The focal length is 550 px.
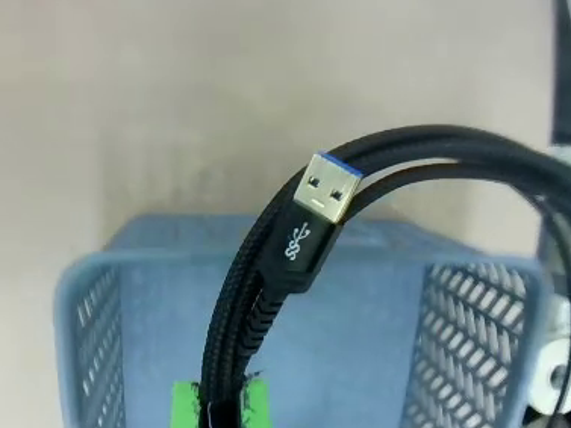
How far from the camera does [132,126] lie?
313 mm

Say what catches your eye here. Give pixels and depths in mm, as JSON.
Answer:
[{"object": "empty basket", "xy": [397, 327], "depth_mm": 365}]

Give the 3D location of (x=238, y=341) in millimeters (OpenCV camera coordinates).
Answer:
(-11, 31, 130)

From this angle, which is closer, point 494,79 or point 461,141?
point 461,141

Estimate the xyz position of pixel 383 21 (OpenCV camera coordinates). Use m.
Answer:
(0.063, -0.120, 0.326)

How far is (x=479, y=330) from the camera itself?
0.293 meters

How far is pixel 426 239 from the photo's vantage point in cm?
28.3

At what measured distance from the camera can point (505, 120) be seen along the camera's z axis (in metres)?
0.353

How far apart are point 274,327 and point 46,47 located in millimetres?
227

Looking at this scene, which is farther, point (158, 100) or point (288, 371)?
point (288, 371)

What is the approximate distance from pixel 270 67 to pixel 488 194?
0.556 feet

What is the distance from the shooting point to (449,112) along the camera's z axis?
1.132 ft

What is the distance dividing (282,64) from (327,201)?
221 mm

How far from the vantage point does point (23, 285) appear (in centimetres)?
31.9

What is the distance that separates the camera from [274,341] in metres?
0.352

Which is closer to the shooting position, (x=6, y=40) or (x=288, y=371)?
(x=6, y=40)

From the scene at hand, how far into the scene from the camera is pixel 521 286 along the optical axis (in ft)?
0.835

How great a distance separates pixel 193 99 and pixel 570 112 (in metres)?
0.270
